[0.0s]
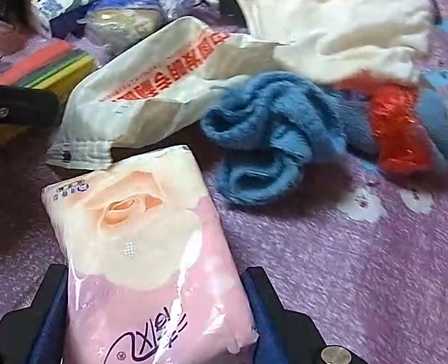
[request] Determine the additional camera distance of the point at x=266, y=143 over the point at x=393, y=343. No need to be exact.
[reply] 3 cm
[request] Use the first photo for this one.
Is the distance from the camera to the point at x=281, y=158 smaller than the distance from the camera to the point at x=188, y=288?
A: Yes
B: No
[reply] B
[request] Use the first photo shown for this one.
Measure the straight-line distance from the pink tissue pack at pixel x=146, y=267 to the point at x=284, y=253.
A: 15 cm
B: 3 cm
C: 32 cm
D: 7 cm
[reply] D
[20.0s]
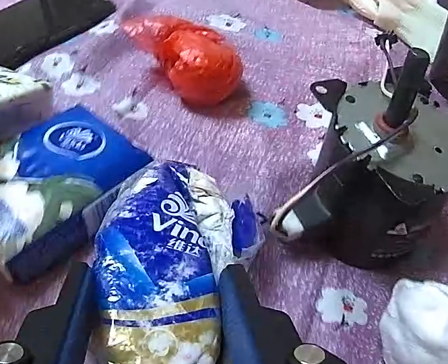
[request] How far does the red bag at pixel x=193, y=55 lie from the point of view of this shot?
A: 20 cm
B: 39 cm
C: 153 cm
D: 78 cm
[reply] A
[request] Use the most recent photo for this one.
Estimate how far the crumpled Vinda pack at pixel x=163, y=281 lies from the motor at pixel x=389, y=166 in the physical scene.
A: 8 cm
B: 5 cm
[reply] A
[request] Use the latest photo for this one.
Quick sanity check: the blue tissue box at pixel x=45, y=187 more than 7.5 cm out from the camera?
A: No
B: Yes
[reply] B
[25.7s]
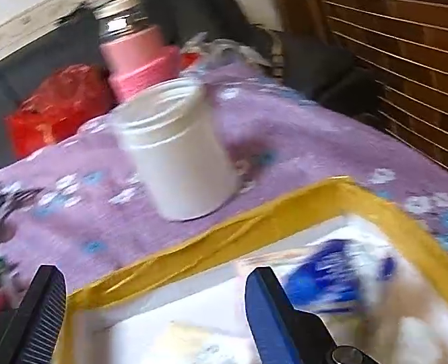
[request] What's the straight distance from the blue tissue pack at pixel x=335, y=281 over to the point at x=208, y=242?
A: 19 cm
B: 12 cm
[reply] B
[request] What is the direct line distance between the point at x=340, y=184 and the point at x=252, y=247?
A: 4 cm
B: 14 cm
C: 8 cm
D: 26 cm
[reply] C
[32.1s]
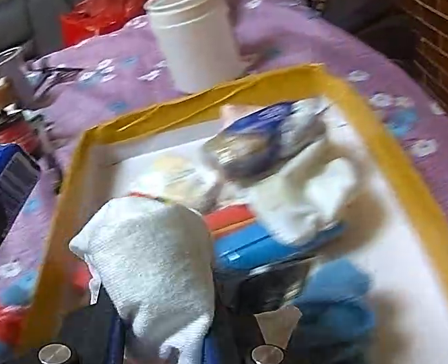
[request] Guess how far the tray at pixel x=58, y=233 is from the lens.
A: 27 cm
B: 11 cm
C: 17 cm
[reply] A
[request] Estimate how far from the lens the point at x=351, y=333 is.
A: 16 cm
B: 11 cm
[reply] A
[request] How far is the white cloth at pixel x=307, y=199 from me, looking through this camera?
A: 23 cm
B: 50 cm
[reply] A
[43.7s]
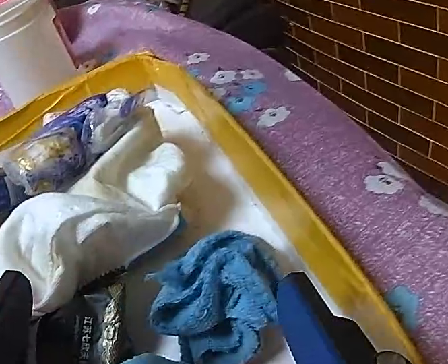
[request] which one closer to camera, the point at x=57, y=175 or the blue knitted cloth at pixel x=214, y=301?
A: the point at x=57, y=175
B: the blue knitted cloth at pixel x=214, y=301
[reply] B
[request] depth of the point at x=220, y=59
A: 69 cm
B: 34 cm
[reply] B
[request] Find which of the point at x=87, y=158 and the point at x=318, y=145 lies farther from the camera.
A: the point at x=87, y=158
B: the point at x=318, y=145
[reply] B
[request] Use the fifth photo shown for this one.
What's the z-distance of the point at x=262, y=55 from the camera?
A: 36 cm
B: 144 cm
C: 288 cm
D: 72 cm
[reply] A
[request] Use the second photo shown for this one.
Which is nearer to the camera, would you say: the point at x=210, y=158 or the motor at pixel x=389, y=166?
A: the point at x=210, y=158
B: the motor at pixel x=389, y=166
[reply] B
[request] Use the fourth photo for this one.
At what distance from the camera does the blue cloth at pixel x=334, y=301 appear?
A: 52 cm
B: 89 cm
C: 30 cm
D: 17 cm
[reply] D
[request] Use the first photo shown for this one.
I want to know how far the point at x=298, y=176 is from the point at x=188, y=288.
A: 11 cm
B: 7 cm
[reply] B
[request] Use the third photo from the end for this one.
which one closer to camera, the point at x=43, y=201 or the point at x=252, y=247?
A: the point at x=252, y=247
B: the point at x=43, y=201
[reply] A
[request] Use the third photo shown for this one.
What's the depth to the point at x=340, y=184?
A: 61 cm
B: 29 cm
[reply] B
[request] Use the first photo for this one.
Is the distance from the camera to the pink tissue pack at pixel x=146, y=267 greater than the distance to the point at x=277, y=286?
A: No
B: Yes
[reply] A
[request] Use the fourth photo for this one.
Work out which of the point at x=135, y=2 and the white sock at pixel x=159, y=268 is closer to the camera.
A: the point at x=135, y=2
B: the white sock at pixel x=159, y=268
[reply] B
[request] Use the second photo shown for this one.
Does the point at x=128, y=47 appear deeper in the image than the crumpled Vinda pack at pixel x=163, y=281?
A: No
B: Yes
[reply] B
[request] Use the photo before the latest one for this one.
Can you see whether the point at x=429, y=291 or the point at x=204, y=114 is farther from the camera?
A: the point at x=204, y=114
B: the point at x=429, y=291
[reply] A
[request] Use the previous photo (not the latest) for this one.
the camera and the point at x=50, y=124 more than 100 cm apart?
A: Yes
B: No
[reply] B
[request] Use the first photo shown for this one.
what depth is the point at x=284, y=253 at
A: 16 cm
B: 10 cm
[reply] A
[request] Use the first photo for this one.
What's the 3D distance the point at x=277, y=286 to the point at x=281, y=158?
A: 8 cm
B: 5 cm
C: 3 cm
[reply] B
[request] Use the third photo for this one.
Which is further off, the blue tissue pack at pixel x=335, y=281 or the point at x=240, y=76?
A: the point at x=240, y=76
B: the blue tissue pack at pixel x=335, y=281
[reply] A
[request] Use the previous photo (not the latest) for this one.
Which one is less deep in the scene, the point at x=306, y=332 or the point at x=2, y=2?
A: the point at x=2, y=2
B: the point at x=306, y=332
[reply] B
